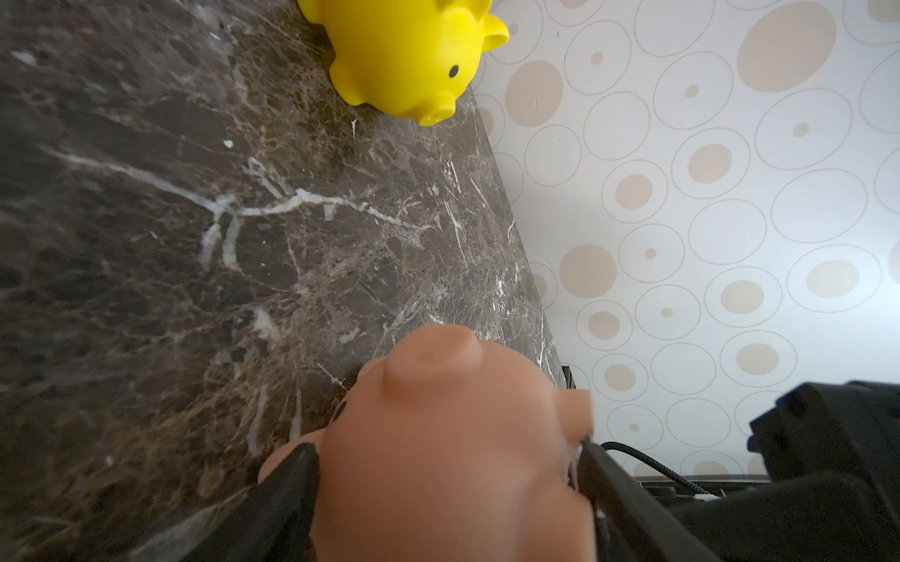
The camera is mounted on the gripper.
Q1. I need the distance from the fingertips to the peach piggy bank @ <451, 436>. Tell me briefly.
A1. About 0.6 inches straight-line.

Q2. Quick sanity check: is the yellow piggy bank @ <410, 48> closer than 4.9 inches to the end effector tips? Reply YES or NO.
A2. NO

